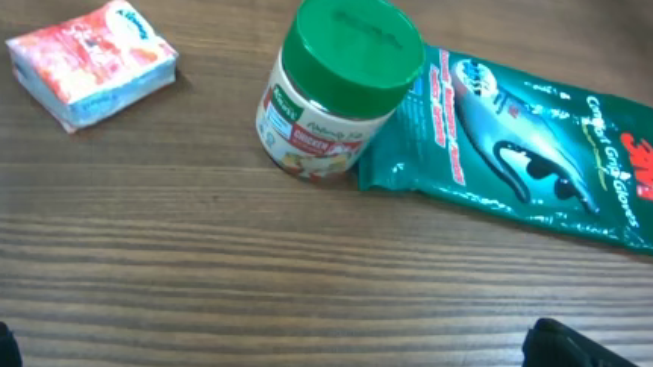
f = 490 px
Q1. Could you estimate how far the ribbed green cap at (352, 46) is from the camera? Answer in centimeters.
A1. It's 22.6 cm away.

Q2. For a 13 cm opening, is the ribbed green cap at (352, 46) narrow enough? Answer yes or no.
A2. Yes.

